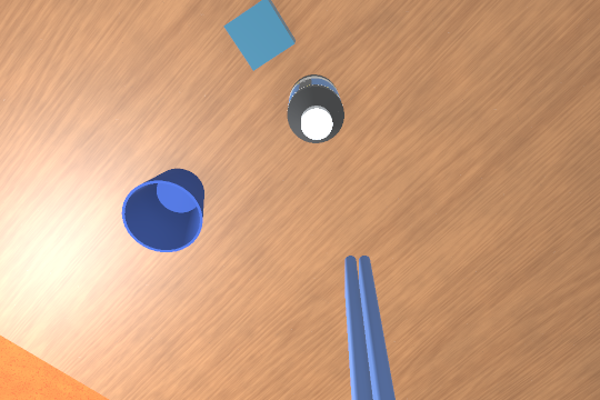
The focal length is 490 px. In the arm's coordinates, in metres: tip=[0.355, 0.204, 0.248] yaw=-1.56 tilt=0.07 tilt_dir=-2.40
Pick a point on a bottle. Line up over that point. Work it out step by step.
Bottle: at (315, 109)
Spot straight below the gripper: (326, 115)
Offset right in the picture: about -0.010 m
Offset up in the picture: about 0.006 m
Picture right, in the arm's axes = (cos(yaw), sin(yaw)) = (cos(-1.56), sin(-1.56)) = (0.011, -1.000)
Picture up, in the arm's axes = (-sin(yaw), cos(yaw)) = (1.000, 0.011)
Move = offset right * picture right + offset up * picture up = -0.010 * (0.011, -1.000) + 0.006 * (1.000, 0.011) = (0.006, 0.010) m
Goal = tip + move = (0.355, 0.204) + (0.006, 0.010) = (0.361, 0.214) m
Distance to move = sqrt(0.006^2 + 0.010^2) = 0.012 m
Lined up already (within 0.02 m)? 0.012 < 0.02, so yes
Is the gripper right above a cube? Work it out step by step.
Cube: at (260, 33)
Spot straight below the gripper: (326, 115)
Offset right in the picture: about -0.062 m
Offset up in the picture: about 0.069 m
Picture right, in the arm's axes = (cos(yaw), sin(yaw)) = (cos(-1.56), sin(-1.56)) = (0.011, -1.000)
Picture up, in the arm's axes = (-sin(yaw), cos(yaw)) = (1.000, 0.011)
Move = offset right * picture right + offset up * picture up = -0.062 * (0.011, -1.000) + 0.069 * (1.000, 0.011) = (0.068, 0.063) m
Goal = tip + move = (0.355, 0.204) + (0.068, 0.063) = (0.423, 0.267) m
Distance to move = sqrt(0.068^2 + 0.063^2) = 0.093 m
Lined up (within 0.02 m)? 0.093 >= 0.02, so no
